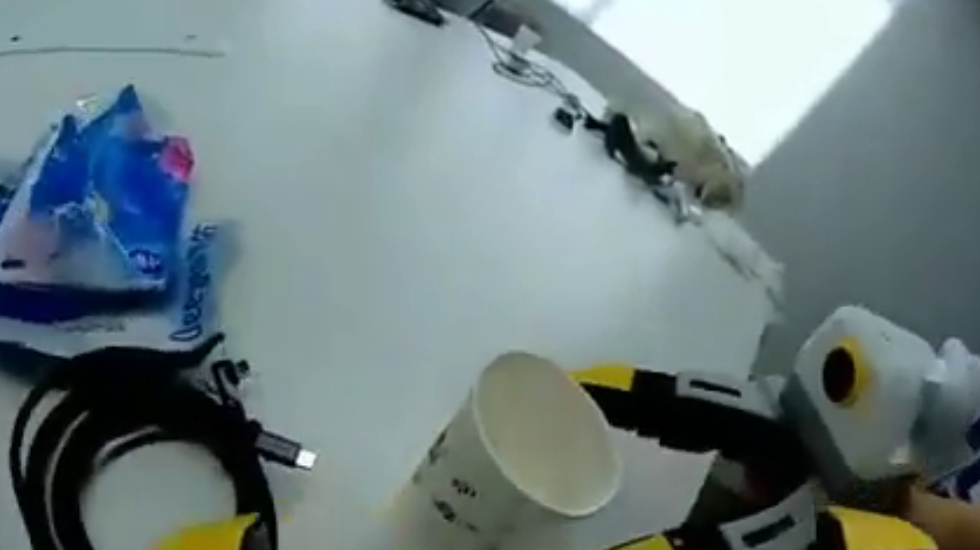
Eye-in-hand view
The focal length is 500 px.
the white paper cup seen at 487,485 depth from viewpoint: 6.4 in
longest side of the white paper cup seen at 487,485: 3.1 in
